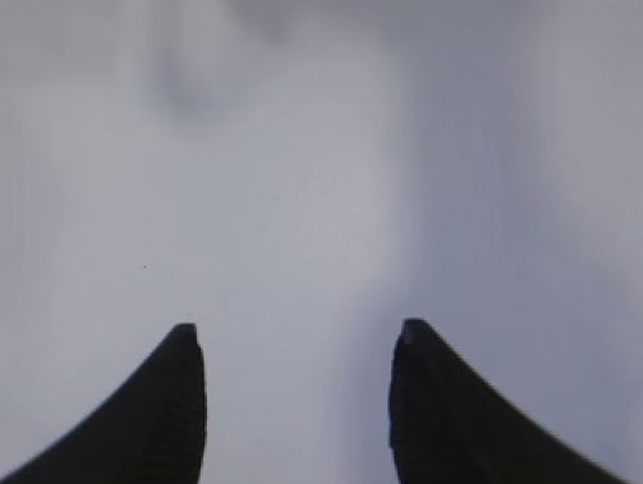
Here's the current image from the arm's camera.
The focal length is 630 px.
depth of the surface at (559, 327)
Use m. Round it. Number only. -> 0.28
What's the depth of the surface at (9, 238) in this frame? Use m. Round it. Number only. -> 0.28
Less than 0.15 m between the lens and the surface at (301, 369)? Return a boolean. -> false
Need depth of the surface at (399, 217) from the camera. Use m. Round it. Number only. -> 0.26
